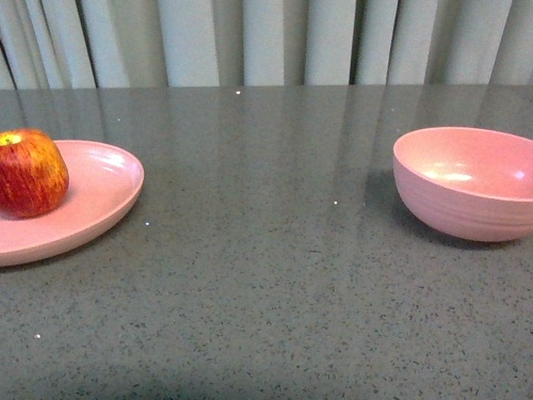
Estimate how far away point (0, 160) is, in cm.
30.7
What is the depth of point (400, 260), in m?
0.31
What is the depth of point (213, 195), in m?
0.40
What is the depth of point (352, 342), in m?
0.25
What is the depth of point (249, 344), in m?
0.24
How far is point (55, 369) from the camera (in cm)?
23.1
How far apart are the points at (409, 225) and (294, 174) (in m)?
0.13
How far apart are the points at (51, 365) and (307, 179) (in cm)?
28.9
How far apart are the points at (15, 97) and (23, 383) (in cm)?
62.6
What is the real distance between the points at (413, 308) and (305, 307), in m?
0.07
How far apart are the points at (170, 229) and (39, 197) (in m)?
0.10
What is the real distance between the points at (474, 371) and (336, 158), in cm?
29.6
